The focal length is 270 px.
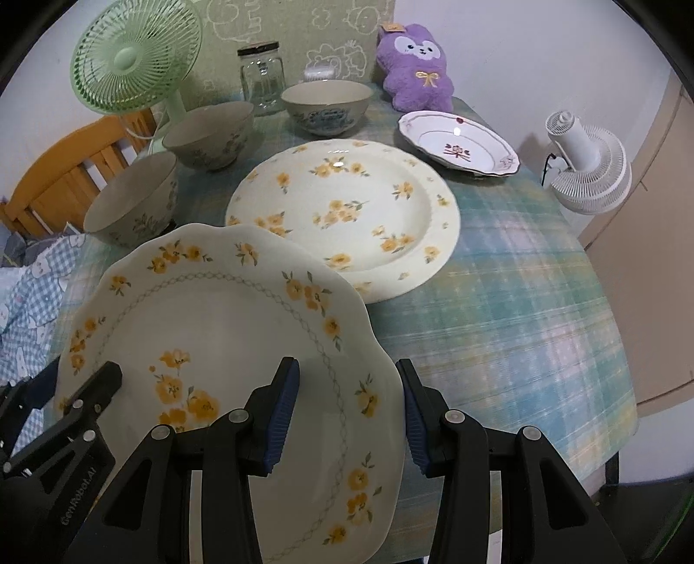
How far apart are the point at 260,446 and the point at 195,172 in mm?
370

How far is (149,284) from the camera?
5.33 inches

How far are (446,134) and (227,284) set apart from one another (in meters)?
0.386

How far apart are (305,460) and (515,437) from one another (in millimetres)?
90

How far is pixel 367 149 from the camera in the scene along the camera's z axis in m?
0.260

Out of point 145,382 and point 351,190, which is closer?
point 145,382

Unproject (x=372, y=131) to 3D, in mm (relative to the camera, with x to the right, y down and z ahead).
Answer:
(40, -245, 341)

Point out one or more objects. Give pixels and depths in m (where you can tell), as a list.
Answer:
- small red-trimmed plate (459,142): 0.328 m
- white floor fan (585,164)
- green plaid cloth (499,304): 0.208 m
- larger round flowered plate (347,204): 0.252 m

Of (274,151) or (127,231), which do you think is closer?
(127,231)

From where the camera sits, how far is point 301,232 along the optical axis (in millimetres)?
232

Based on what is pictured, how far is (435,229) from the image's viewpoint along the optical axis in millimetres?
202

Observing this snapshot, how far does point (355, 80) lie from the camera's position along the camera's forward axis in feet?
1.453

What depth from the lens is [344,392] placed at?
0.111m

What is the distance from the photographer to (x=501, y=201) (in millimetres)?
274

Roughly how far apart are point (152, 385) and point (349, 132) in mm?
384

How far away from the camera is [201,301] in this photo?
0.140 m

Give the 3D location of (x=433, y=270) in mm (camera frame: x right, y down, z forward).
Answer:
(63, -19, 184)
